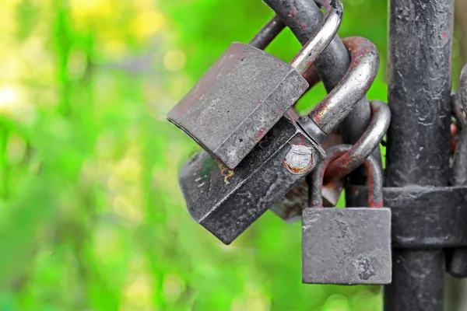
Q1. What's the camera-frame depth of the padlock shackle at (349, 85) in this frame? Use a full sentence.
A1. The padlock shackle at (349, 85) lies at roughly 34.9 centimeters from the camera.

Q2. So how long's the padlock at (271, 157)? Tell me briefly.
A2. Physically, the padlock at (271, 157) is about 10.5 centimeters in length.

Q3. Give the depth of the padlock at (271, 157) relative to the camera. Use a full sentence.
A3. In camera coordinates, the padlock at (271, 157) has a depth of 34.2 centimeters.

